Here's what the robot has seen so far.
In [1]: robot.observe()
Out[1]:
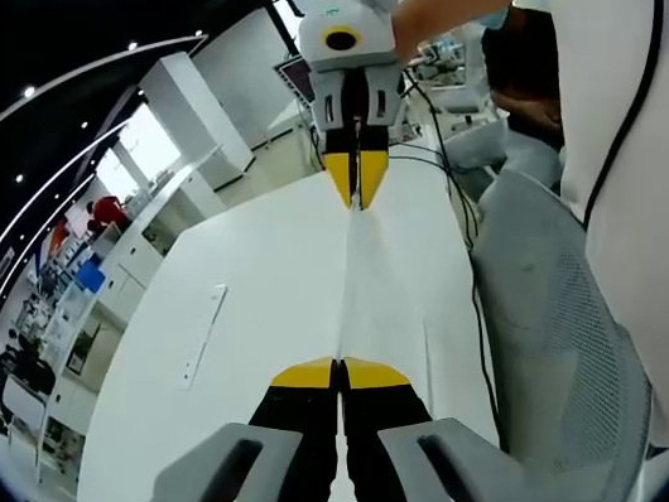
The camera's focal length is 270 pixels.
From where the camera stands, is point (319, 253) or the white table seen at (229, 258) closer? Point (319, 253), it seems.
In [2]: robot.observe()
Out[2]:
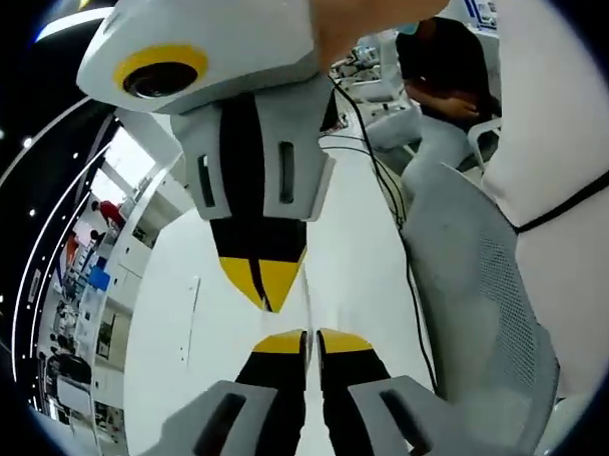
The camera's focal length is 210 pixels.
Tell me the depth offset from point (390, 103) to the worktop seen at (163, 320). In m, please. Roughly -0.905 metres.
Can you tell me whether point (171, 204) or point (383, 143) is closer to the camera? Looks like point (383, 143).
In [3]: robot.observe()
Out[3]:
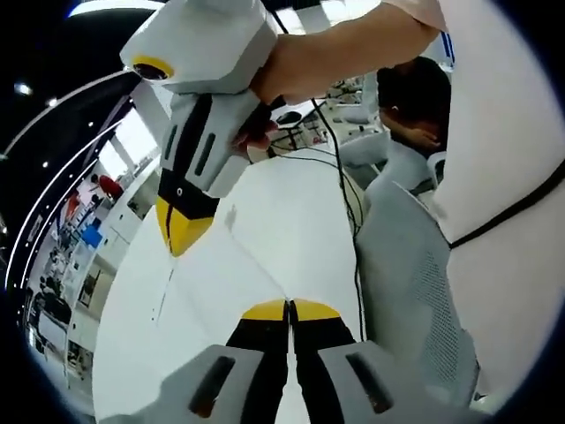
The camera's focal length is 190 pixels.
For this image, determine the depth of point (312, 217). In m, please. 0.487 metres or so.
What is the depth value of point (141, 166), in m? That's 3.790 metres.
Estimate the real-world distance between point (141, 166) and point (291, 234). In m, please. Looks like 5.300 metres.
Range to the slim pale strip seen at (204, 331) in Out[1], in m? Looks like 0.580 metres.
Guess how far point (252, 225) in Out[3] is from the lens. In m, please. About 0.548 metres from the camera.
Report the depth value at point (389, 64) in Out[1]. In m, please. 0.186 metres, roughly.
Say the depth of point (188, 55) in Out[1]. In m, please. It's 3.456 metres away.
